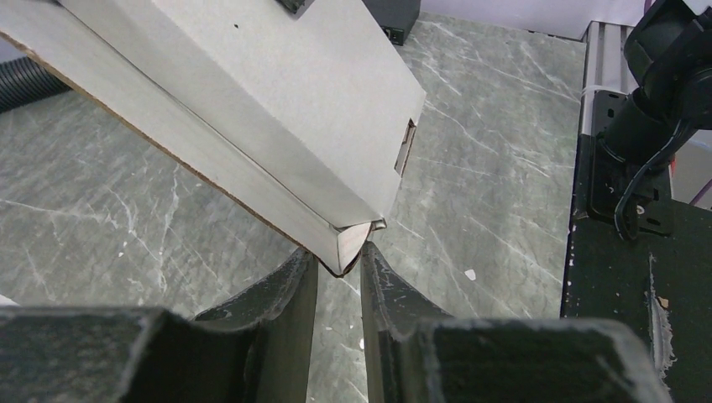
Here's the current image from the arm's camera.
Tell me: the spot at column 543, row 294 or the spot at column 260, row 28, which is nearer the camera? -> The spot at column 260, row 28
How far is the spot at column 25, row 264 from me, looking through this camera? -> About 0.314 m
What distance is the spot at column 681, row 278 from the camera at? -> About 0.295 m
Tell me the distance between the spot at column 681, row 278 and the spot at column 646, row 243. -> About 0.036 m
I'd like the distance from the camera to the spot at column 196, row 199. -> About 0.356 m
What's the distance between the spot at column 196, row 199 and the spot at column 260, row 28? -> About 0.281 m
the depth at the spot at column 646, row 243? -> About 0.316 m
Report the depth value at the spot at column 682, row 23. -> About 0.271 m
